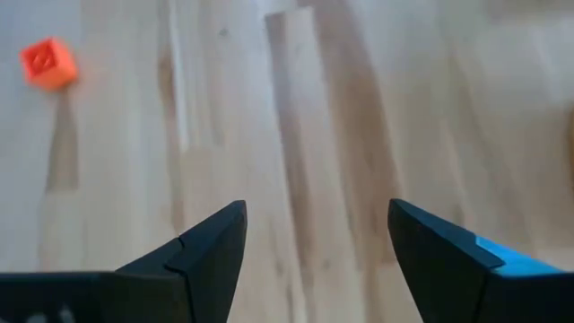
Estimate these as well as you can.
How far away from the fingertips is the orange block at <50, 71>? (in meters)
0.276
